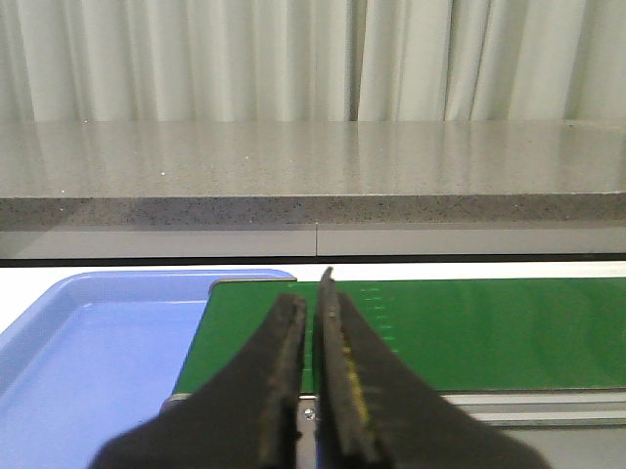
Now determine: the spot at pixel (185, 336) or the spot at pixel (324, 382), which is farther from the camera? the spot at pixel (185, 336)
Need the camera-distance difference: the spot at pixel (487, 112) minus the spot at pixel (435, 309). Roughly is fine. 727 mm
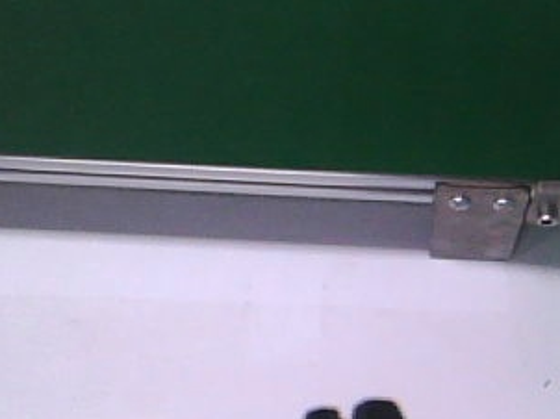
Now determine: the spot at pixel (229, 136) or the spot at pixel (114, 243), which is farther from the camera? the spot at pixel (114, 243)
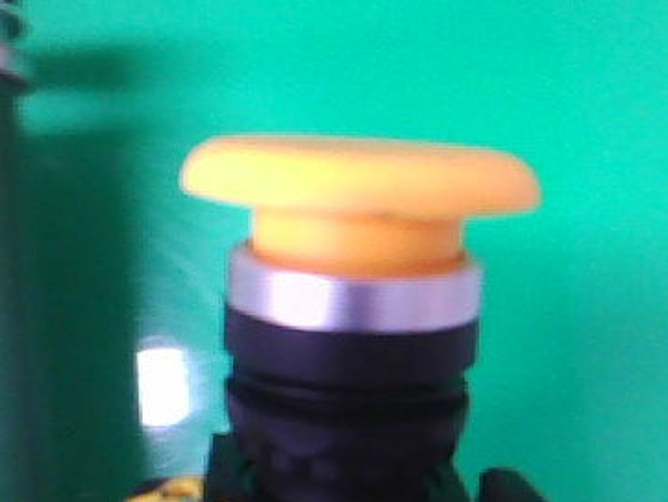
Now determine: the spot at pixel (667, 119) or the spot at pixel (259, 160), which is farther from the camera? the spot at pixel (667, 119)
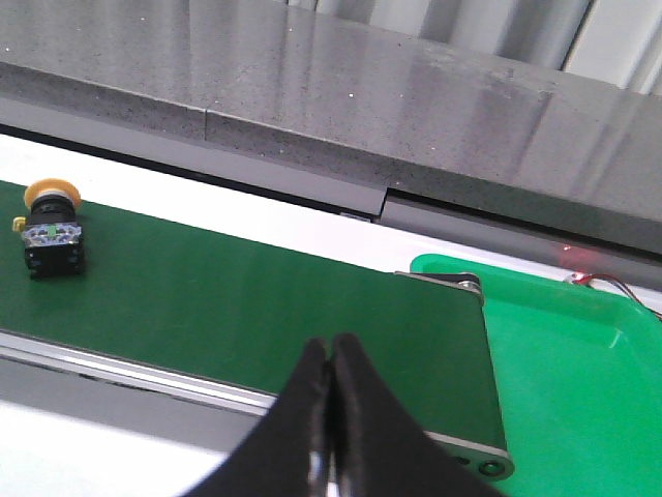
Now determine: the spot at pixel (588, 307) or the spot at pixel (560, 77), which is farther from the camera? the spot at pixel (560, 77)
